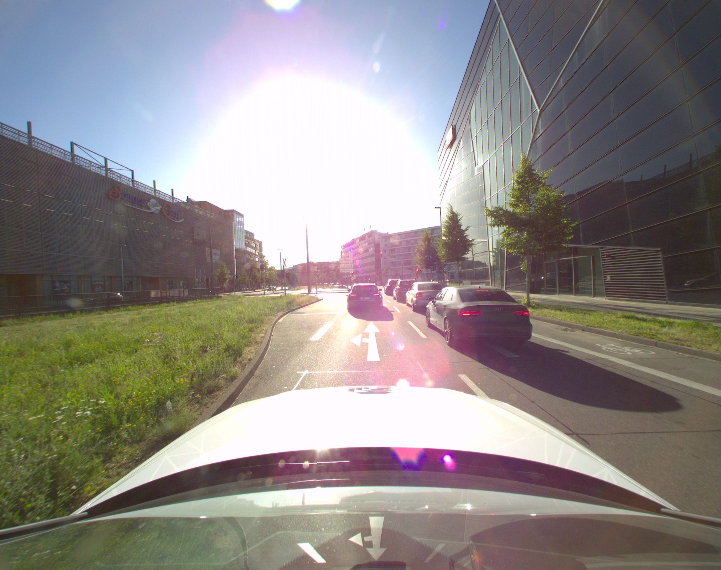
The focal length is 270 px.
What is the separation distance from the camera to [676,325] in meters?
6.94

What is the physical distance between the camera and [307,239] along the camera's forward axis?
148 feet

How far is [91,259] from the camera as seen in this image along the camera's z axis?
4484 cm

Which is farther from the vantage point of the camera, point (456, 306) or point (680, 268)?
point (680, 268)

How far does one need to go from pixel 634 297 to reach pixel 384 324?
11.7 meters

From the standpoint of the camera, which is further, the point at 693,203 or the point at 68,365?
the point at 693,203

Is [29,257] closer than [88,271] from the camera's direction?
Yes

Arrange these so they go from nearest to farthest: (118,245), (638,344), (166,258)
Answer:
1. (638,344)
2. (118,245)
3. (166,258)

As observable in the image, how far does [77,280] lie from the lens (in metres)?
42.6

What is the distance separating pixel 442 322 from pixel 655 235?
11144 millimetres

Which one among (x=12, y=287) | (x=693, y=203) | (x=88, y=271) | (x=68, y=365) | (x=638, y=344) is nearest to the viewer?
(x=68, y=365)

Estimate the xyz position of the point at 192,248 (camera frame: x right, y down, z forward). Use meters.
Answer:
(-44.87, -8.83, 69.76)

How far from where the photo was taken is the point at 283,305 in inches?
644

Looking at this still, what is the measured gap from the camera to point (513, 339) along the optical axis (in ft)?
20.7

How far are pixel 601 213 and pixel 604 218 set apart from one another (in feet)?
1.13

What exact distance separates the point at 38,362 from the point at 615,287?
20058mm

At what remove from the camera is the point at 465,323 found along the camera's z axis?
5.71 meters

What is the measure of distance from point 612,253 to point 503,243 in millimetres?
5849

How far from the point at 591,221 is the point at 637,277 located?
12.3 feet

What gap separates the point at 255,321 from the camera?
9.81m

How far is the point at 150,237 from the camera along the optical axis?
187ft

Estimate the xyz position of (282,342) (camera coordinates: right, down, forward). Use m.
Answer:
(-2.14, 1.50, 6.93)

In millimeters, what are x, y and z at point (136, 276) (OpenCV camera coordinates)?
(-45348, -1276, 53401)
